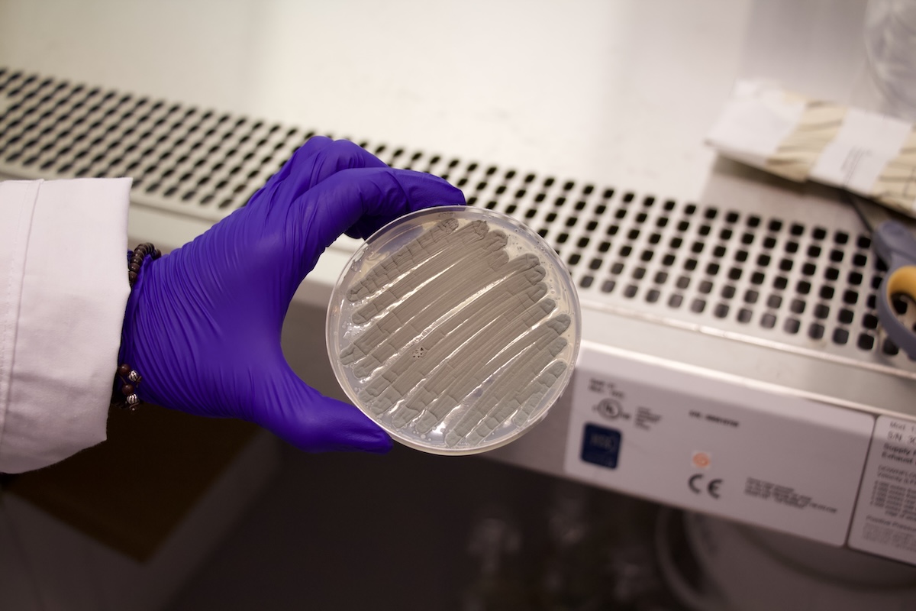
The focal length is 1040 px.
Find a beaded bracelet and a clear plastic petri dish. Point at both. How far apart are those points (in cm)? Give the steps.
Beaded bracelet: at (125, 370), depth ≈ 39.9 cm
Clear plastic petri dish: at (453, 329), depth ≈ 38.3 cm
Offset in the image plane ≈ 12.7 cm
Depth offset = 39.9 - 38.3 = 1.6 cm
Distance = sqrt(offset in the image plane^2 + depth offset^2) = sqrt(12.7^2 + 1.6^2) = 12.8 cm
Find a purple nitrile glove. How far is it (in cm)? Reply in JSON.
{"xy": [255, 289], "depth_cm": 39.1}
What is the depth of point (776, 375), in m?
0.392
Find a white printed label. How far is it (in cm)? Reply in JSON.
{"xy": [715, 444], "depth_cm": 39.7}
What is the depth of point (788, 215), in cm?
44.5
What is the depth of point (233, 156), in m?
0.486
